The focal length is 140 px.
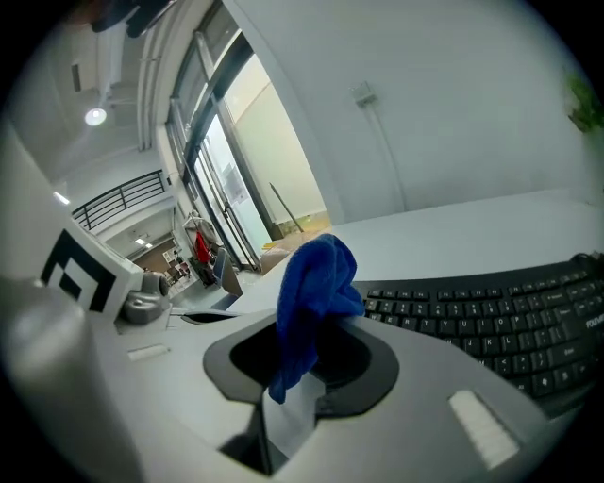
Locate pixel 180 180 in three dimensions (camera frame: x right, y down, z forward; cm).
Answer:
(-327.6, -154.3, 292.6)

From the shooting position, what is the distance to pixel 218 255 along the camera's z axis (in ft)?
3.164

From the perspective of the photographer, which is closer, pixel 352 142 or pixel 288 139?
pixel 352 142

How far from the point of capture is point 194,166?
2.254 meters

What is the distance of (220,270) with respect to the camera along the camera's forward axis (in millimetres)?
869

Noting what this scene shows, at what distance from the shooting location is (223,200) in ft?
6.518

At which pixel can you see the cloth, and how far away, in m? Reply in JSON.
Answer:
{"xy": [311, 292], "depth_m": 0.077}

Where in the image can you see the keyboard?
(491, 316)

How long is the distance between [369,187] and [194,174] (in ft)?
10.685

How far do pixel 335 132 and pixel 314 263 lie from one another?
2.285 feet

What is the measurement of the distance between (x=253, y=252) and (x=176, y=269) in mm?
2991

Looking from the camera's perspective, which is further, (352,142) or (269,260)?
(269,260)

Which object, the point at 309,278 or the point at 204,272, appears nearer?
the point at 309,278

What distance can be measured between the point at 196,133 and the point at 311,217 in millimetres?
2313

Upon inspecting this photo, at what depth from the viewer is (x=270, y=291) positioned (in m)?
0.326

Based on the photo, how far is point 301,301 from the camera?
2.99 inches

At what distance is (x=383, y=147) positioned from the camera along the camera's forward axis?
1.567 ft

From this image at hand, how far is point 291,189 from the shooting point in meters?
1.253

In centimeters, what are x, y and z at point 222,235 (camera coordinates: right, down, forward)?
(-164.5, -6.5, 263.5)
